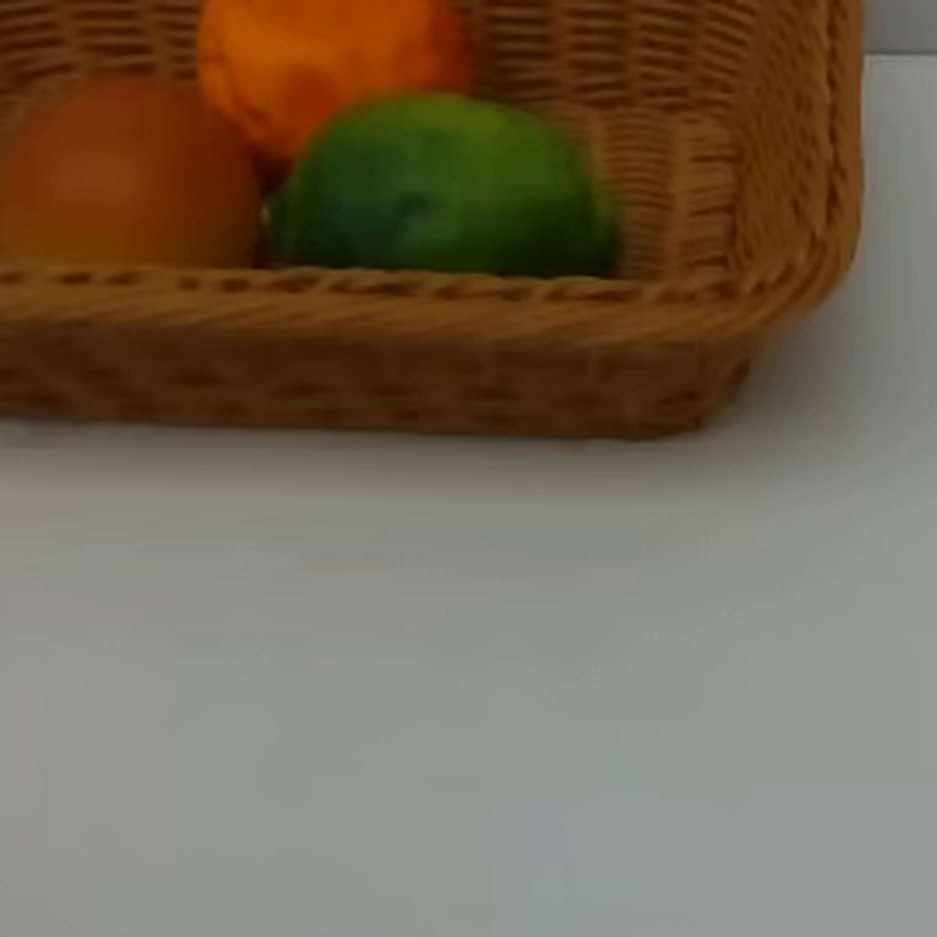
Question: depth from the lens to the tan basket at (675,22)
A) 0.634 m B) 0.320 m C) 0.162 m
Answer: A)

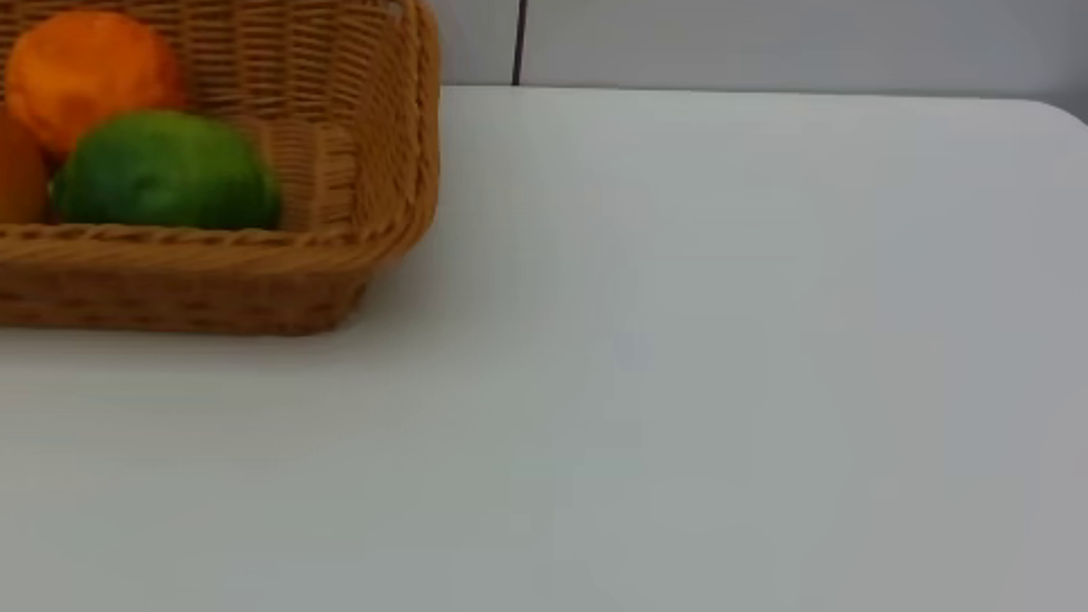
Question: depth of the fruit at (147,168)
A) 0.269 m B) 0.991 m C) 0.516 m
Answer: C)

